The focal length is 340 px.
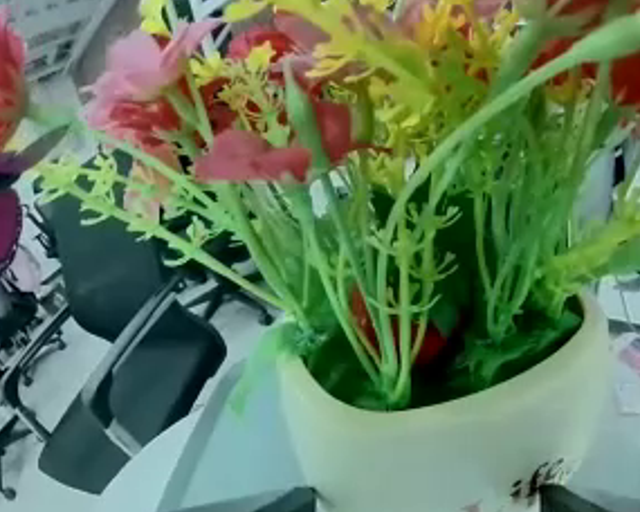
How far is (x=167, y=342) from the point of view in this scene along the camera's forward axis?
0.976 meters

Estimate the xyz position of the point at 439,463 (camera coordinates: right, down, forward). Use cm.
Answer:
(2.5, 4.8, 6.5)

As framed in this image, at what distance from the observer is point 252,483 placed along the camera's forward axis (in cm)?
27.0

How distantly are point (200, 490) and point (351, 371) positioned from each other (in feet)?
0.983

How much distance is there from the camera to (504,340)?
3.03 inches

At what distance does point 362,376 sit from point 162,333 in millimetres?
996

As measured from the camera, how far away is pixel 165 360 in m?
0.923

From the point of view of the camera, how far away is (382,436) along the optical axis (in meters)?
0.068

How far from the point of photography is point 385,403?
8.2 centimetres

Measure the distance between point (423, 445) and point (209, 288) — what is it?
204.8 centimetres

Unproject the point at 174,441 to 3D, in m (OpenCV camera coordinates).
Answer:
(-0.172, 0.194, 0.347)

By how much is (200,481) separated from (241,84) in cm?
34.5

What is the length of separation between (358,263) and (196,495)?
1.072 feet

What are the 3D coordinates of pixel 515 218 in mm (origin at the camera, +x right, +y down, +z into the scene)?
(44, -10, 70)

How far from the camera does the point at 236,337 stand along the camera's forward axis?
1677 mm

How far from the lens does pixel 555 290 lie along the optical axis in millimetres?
74

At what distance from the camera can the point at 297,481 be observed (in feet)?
0.846
